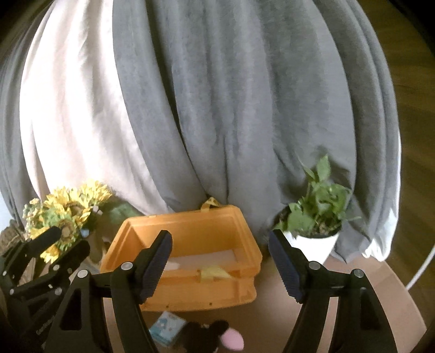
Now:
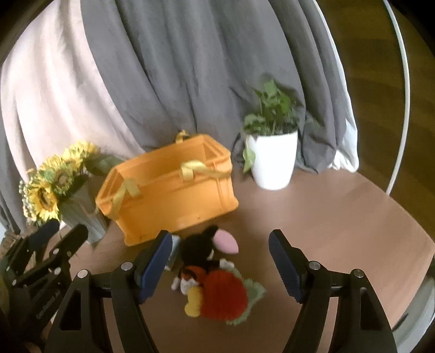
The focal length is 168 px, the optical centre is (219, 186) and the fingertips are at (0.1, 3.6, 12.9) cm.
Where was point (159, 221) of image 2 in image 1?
[167, 299]
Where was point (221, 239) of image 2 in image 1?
[229, 339]
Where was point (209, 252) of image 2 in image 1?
[213, 349]
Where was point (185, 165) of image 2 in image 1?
[205, 269]
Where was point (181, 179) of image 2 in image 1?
[199, 279]
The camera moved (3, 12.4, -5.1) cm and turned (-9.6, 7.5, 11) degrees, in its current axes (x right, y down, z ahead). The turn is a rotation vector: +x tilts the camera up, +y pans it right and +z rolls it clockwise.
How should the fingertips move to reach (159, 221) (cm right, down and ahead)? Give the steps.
Match in image 1: (167, 299)
Lens distortion: too large to triangulate
Depth ~ 34.4 cm
Right of the camera ~ -13.3 cm
Down from the camera ~ 7.6 cm
From the fingertips = (right, down, depth) - fingertips = (-13.3, 7.6, 34.4) - (0.1, 3.6, 12.9) = (-13.4, 4.0, 21.5) cm
Between the fingers? no
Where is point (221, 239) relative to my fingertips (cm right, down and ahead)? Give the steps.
Match in image 1: (229, 339)
Lens distortion: too large to triangulate
Depth ~ 28.8 cm
Right of the camera ~ 0.4 cm
Down from the camera ~ 9.5 cm
From the fingertips = (right, down, depth) - fingertips = (0.4, 9.5, 28.8) - (0.1, 3.6, 12.9) = (0.3, 5.9, 15.9) cm
Between the fingers? no
